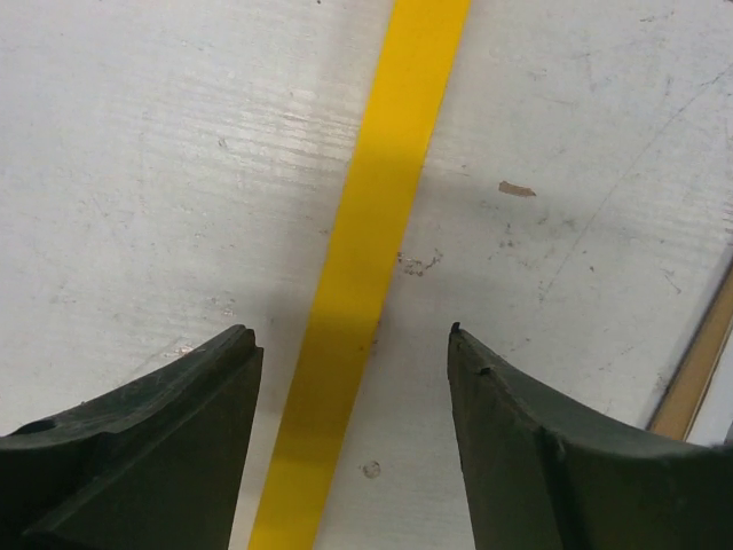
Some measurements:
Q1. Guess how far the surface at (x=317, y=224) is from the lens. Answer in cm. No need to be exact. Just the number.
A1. 16

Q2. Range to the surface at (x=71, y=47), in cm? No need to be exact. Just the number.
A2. 15

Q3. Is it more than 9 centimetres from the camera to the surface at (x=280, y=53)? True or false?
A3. True

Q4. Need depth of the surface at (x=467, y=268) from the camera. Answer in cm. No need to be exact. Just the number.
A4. 17

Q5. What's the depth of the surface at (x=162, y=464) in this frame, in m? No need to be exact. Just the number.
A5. 0.08

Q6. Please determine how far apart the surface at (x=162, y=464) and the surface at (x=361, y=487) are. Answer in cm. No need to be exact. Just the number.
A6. 11

